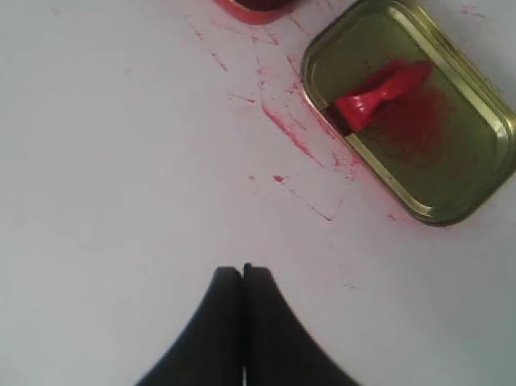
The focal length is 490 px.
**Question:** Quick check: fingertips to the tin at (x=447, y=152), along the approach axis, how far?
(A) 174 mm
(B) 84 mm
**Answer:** A

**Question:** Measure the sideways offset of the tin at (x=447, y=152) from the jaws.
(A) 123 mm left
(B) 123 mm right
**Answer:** B

